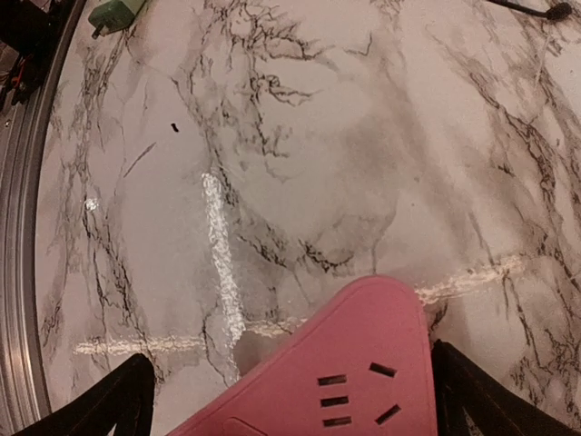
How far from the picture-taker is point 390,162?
0.120m

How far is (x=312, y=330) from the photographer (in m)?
0.082

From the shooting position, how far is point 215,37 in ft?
0.559

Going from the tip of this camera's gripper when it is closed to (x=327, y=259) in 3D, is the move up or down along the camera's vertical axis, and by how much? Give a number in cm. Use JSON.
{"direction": "up", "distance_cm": 3.5}

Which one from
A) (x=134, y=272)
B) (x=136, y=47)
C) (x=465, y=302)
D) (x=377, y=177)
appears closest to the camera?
(x=465, y=302)

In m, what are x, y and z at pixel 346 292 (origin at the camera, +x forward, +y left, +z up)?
(0.085, -0.018, -0.022)

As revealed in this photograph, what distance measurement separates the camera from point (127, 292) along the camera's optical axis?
0.481ft

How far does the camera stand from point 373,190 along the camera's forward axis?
120mm

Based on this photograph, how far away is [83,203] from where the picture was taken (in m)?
0.175

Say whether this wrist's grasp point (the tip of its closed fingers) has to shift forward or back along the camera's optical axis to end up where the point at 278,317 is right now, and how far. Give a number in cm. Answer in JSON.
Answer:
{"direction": "forward", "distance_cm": 2.6}

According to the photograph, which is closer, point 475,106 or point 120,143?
point 475,106

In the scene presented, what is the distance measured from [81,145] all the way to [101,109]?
0.030 metres

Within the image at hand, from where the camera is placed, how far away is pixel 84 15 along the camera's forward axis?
266mm

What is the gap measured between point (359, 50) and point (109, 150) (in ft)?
0.521

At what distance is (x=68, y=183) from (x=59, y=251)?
1.89 inches

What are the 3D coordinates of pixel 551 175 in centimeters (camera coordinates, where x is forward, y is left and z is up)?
(9.6, -11.1, 1.7)

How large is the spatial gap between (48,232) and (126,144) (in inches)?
3.69

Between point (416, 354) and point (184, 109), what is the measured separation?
0.159m

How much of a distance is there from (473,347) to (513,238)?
4.4cm

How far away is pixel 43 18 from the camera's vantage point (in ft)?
0.833

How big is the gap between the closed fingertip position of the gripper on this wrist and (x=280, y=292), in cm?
3.6

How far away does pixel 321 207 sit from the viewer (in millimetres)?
125

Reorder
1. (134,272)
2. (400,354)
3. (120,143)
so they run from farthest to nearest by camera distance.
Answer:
(120,143)
(134,272)
(400,354)

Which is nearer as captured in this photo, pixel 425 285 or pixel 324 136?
pixel 425 285

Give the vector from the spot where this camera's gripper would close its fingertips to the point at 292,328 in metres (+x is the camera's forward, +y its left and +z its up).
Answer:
(0.023, -0.003, 0.008)

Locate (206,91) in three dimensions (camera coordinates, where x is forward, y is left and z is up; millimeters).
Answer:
(160, 42, 68)

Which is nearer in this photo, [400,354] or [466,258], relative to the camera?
[400,354]
